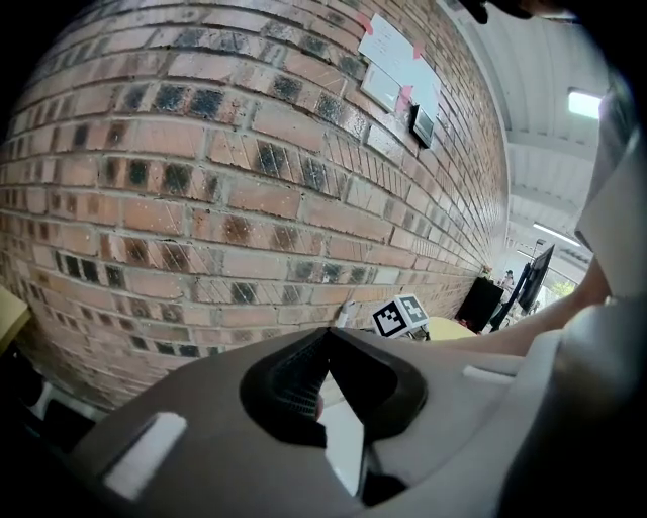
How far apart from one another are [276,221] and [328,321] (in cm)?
30.5

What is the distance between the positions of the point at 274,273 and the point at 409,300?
264 mm

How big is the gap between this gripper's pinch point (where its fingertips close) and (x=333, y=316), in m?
0.320

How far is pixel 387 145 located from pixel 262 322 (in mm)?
481

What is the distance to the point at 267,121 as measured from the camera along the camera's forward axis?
17.6 centimetres

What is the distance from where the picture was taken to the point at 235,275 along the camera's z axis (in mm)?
249

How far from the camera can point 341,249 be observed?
0.330 meters

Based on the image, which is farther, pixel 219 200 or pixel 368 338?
pixel 219 200

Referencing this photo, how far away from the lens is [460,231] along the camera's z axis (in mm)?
636

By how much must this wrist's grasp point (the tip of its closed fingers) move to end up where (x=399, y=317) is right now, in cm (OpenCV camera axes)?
(12.1, 4.9, 12.6)

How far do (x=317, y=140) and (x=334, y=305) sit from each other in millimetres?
369

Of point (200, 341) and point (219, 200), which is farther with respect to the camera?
point (200, 341)

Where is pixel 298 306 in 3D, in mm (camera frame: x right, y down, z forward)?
(-60, 113, 340)

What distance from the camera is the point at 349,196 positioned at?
288 mm

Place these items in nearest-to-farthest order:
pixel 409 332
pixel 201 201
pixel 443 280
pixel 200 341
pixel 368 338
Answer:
pixel 368 338 → pixel 201 201 → pixel 409 332 → pixel 200 341 → pixel 443 280

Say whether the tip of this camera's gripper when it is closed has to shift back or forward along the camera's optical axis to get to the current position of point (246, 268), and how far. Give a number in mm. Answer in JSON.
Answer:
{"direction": "forward", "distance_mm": 144}

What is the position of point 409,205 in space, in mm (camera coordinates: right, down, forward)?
(235, -142, 378)

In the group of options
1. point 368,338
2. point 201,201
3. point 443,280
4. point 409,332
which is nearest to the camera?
point 368,338

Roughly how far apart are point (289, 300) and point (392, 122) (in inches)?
18.19

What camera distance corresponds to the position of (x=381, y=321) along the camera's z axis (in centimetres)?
25.8

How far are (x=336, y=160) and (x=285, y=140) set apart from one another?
95 millimetres

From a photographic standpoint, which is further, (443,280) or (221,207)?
(443,280)

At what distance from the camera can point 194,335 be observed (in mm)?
248

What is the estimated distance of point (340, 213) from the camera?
294 millimetres

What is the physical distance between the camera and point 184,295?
215mm

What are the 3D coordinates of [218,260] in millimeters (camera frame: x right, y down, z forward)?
(-177, 5, 226)

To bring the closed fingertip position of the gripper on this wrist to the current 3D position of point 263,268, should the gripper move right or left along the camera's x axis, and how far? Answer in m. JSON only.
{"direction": "left", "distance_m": 0.121}
